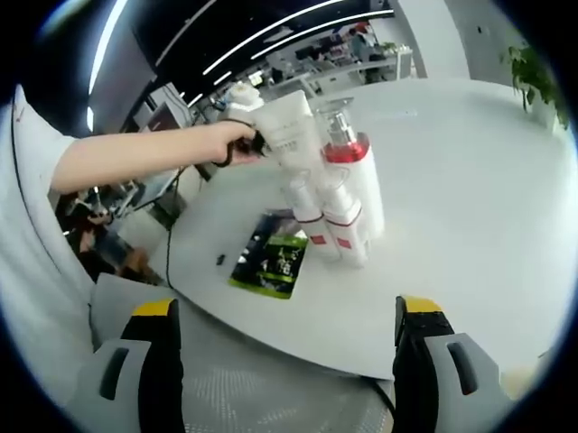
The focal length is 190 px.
* **the white tube at (x=289, y=132) depth value:** 165 mm
* **distance from camera to the spot at pixel (x=333, y=59):** 2987 mm
* **shallower of the green-and-black sachet at (x=272, y=262) and the spot at pixel (x=264, y=347):** the spot at pixel (x=264, y=347)
* **viewer distance to the spot at pixel (x=187, y=354):** 214 mm
* **depth of the spot at pixel (x=353, y=278):** 203 mm
* **distance from camera to the spot at pixel (x=336, y=185):** 138 mm
